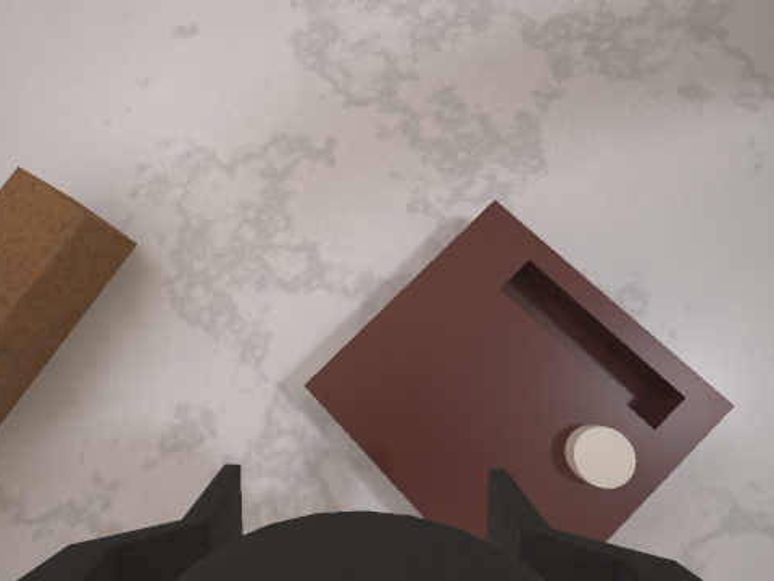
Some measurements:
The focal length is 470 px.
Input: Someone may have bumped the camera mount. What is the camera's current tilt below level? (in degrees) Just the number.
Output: 79
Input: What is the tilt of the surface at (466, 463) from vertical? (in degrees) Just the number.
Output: 90
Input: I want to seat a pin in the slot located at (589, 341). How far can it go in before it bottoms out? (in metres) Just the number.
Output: 0.02
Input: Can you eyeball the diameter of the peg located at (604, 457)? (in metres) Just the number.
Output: 0.02
